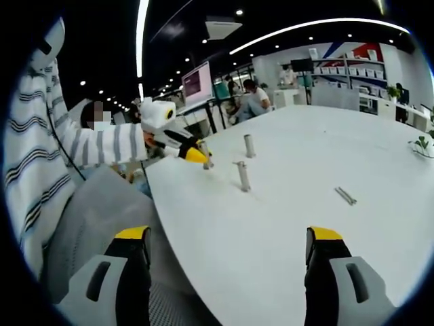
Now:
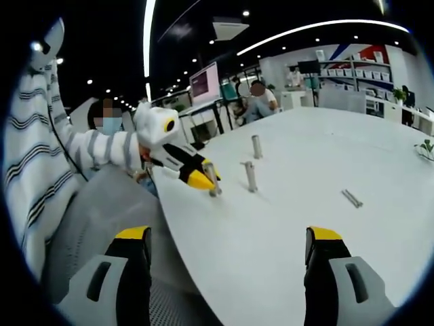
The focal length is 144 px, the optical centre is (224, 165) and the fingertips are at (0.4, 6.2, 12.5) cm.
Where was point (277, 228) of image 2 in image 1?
[271, 227]
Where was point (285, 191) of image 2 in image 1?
[278, 189]
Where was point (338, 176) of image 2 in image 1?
[330, 174]
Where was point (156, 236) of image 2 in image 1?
[154, 236]
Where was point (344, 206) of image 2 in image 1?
[338, 204]
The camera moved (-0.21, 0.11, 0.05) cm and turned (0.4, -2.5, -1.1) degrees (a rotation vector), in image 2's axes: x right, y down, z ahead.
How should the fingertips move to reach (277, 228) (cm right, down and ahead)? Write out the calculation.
In image 1: (271, 227)
Lens distortion: too large to triangulate
Depth ≈ 19.0 cm
Right of the camera ≈ 8.0 cm
Down from the camera ≈ 9.3 cm
Offset = (right, down, depth) − fingertips = (8.0, 9.3, 19.0) − (0.4, 6.2, 12.5) = (7.6, 3.1, 6.5) cm
Would closing now pinch that exact spot? no
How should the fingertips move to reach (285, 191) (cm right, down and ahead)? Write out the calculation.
In image 1: (278, 189)
Lens distortion: small
Without the rotation = (278, 189) rotated by (-0.4, 2.5, 1.1) degrees = (285, 192)
Disparity in y = 192 − 191 = 1 px, too small to triangulate
Depth ≈ 25.6 cm
Right of the camera ≈ 11.8 cm
Down from the camera ≈ 4.8 cm
Offset = (right, down, depth) − fingertips = (11.8, 4.8, 25.6) − (0.4, 6.2, 12.5) = (11.4, -1.4, 13.1) cm
Would closing now pinch that exact spot? no
